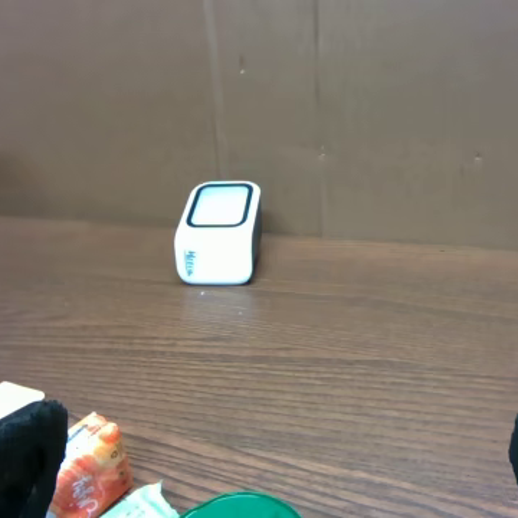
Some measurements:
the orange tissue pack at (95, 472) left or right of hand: Left
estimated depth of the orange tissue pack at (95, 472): 27.0 centimeters
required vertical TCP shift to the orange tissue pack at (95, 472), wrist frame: Down by 15.5 centimeters
